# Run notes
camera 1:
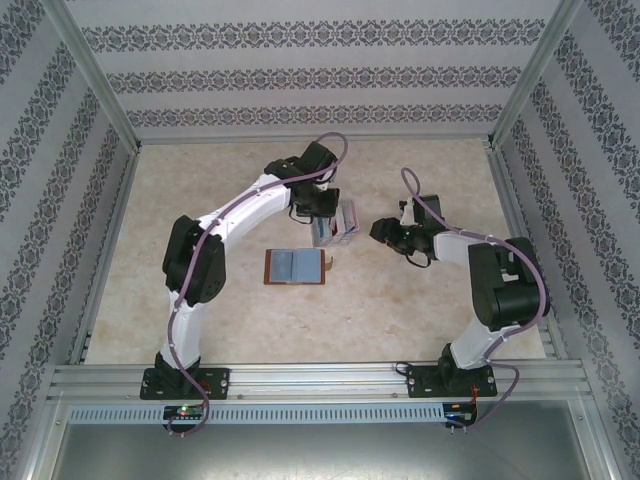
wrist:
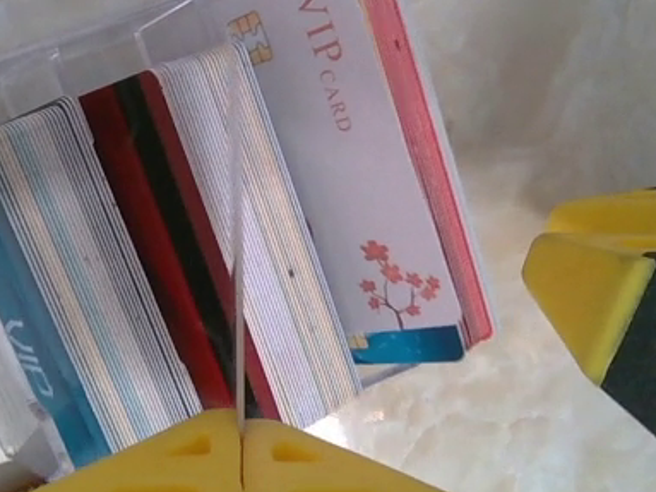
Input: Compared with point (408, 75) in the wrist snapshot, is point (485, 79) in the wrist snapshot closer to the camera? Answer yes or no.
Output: No.
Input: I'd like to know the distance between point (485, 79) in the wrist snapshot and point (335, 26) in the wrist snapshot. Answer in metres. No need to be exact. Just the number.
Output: 0.12
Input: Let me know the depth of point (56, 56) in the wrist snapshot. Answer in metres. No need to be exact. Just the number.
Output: 0.13
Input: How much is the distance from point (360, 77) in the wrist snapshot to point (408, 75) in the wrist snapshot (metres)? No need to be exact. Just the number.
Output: 0.01
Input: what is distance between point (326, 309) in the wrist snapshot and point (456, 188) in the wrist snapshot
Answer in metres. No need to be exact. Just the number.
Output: 0.04
